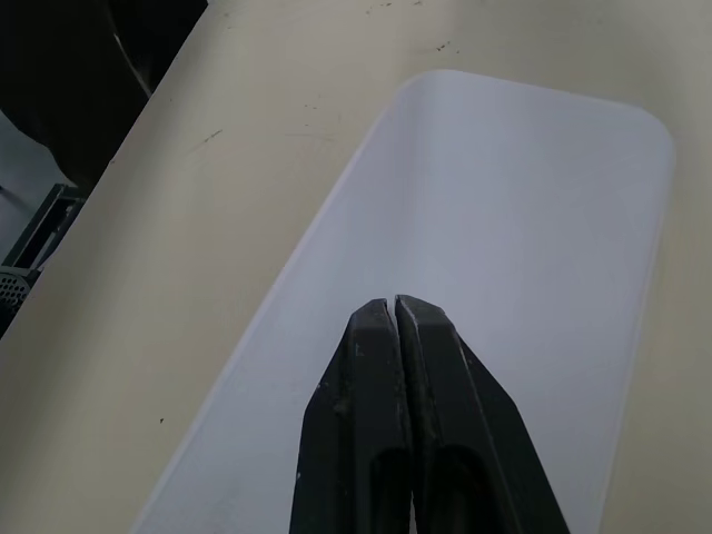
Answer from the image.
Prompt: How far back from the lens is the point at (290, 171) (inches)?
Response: 6.0 in

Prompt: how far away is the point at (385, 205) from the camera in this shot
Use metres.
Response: 0.124 m

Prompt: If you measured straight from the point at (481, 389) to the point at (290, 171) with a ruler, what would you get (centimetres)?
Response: 11.0 cm

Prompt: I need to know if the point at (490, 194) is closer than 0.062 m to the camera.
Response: no

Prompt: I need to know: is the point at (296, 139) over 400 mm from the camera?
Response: no

